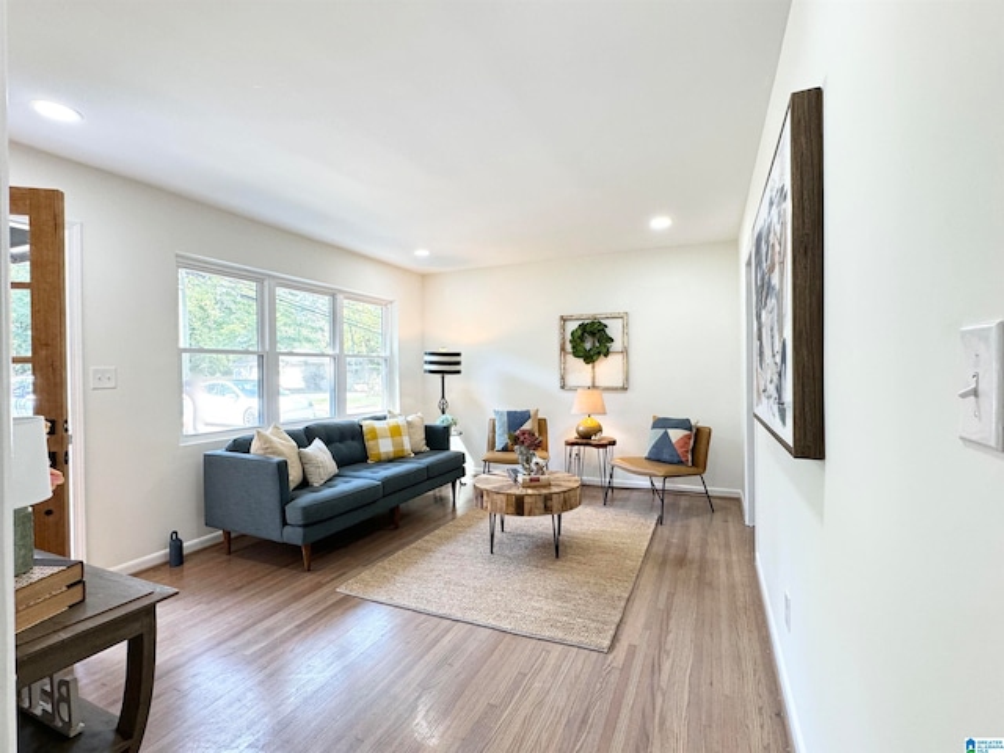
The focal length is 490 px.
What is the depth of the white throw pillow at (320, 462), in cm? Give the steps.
Edges: (302, 448), (325, 483)
Real size: about 30.3 cm
Apparent size = sqrt((325 - 302)^2 + (483 - 448)^2) = 42 px
Distance = focal length * real size / apparent size = 490 * 30.3 / 42 = 353.5 cm
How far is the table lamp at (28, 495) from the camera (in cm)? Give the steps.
Edges: (23, 416), (30, 569)
Real size: about 34.3 cm
Apparent size = sqrt((30 - 23)^2 + (569 - 416)^2) = 153 px
Distance = focal length * real size / apparent size = 490 * 34.3 / 153 = 109.8 cm
